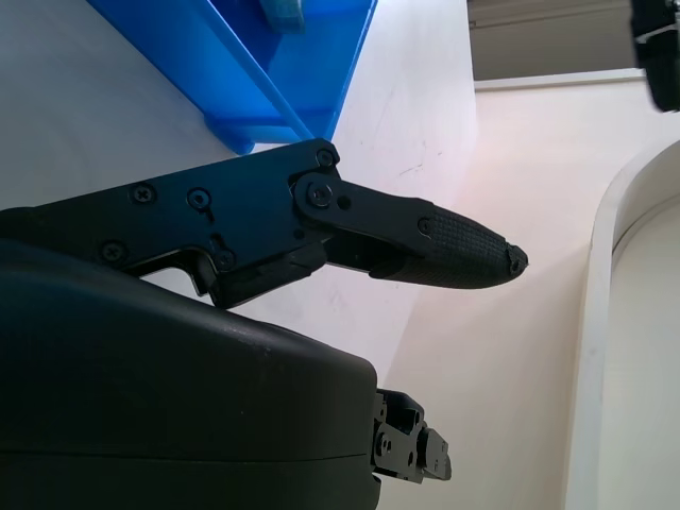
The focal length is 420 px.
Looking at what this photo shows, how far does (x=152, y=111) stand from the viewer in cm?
23.8

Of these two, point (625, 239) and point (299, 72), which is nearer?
point (299, 72)

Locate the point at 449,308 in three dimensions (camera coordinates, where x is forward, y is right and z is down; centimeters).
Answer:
(98.6, 23.8, 12.4)

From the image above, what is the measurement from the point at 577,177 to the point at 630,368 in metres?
0.553

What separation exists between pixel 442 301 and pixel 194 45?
2.893 ft

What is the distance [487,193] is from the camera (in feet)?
3.991

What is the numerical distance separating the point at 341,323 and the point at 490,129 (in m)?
1.186

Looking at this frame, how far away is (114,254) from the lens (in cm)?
7.2

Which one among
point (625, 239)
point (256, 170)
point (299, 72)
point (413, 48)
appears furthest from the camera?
point (625, 239)

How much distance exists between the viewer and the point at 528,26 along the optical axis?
5.585 ft

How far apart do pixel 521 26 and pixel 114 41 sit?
1911 millimetres

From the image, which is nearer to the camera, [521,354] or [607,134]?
[521,354]

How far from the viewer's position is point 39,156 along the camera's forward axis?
19.2 cm

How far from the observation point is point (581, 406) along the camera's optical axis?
0.679 meters

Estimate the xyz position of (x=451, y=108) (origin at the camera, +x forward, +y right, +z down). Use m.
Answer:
(0.706, 0.173, -0.250)

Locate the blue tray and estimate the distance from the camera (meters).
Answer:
[255, 74], 0.209 meters

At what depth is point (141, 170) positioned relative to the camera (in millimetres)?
236

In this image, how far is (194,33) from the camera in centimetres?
19.3
